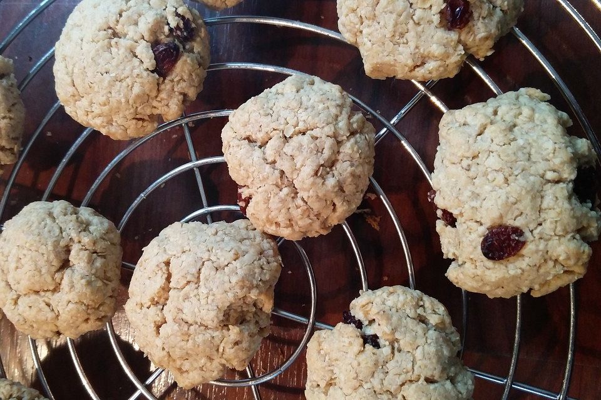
(1) How wide is the dark red dried fruit @ [502, 242], for grasping purposes in millimetres? A rough figure will do.
Solution: 11
(2) Estimate the camera's range to the dark red dried fruit @ [502, 242]. (Unit: millimetres) A rough figure will do.
Solution: 194
(3) From the camera, how far is the cookie @ [204, 297] in millimetres? A rough figure will do.
Solution: 208
(4) For a 30 millimetres opening, is the cookie @ [204, 297] narrow enough? (Y/N)
Solution: N
